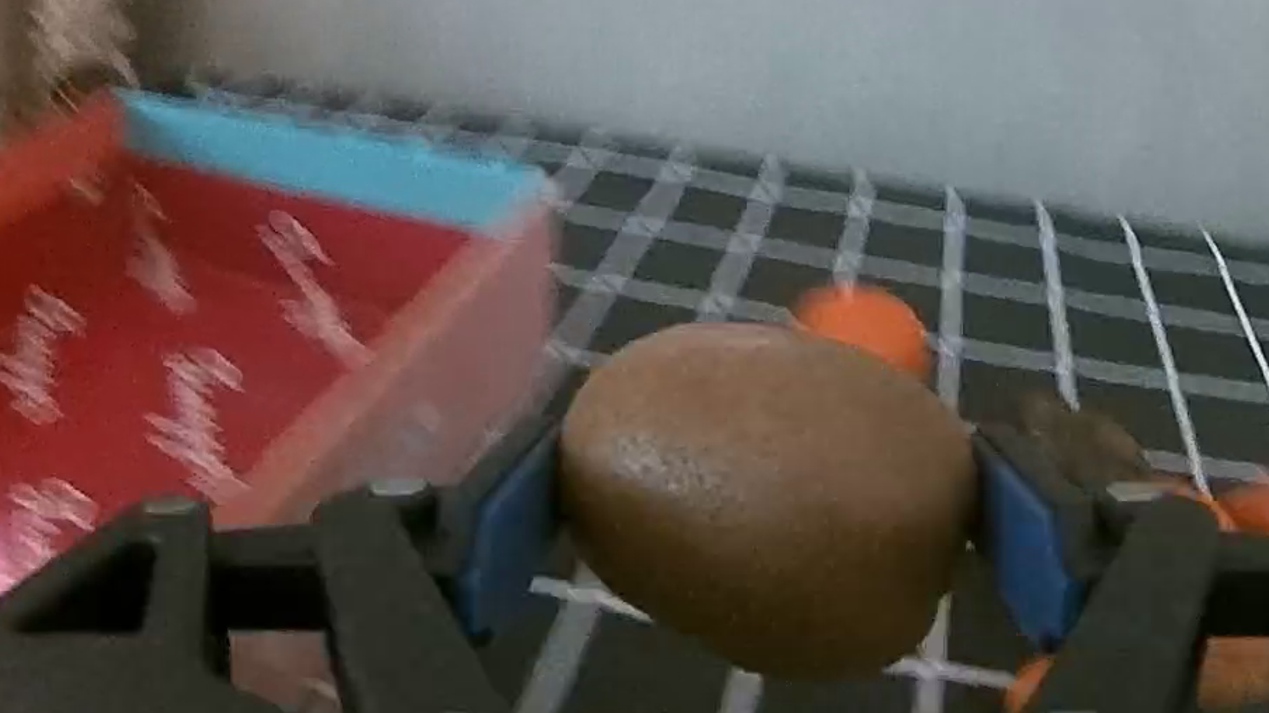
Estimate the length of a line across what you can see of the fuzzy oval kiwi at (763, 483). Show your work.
True size ≈ 4.0 cm
Edge pixels: (705, 647), (816, 337)
Apparent size = sqrt((816 - 705)^2 + (647 - 337)^2) = 329 px
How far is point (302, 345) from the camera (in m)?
0.285
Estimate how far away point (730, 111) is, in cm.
48.6
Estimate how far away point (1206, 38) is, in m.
0.432
